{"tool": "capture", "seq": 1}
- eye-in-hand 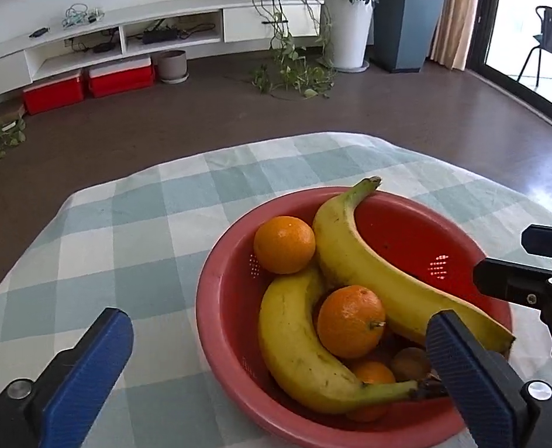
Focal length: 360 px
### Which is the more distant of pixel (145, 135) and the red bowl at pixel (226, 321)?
Looks like pixel (145, 135).

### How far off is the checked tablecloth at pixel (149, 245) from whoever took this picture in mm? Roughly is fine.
About 313 millimetres from the camera.

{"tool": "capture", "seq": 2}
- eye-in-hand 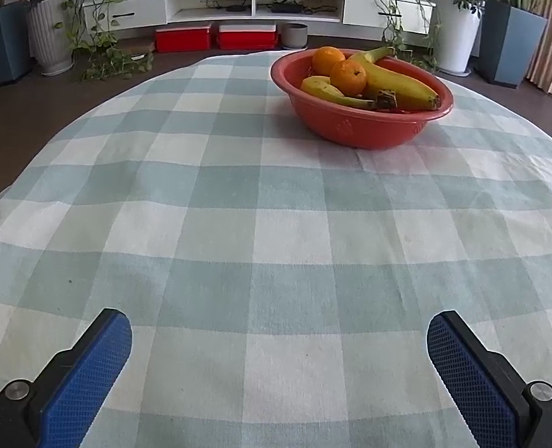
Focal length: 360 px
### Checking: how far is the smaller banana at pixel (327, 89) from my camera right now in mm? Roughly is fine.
The camera is 333 millimetres from the smaller banana at pixel (327, 89).

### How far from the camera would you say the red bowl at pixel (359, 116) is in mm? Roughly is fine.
Approximately 302 millimetres.

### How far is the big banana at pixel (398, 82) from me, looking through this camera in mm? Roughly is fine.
Estimated at 329 millimetres.

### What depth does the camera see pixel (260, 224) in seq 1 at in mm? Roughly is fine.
Depth: 259 millimetres.

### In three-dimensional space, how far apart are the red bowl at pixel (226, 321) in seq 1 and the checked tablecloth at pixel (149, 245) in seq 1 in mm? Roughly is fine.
Estimated: 141 millimetres.

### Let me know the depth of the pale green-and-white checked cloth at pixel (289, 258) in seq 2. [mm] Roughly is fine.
That's 258 millimetres.

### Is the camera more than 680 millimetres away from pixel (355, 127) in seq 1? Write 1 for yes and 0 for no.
1

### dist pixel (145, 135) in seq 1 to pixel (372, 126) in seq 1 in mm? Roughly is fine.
Looks like 975 millimetres.

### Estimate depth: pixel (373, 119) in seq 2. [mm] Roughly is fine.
310 millimetres or so.

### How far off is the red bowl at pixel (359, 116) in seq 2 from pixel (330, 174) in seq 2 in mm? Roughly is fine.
Estimated: 60 millimetres.

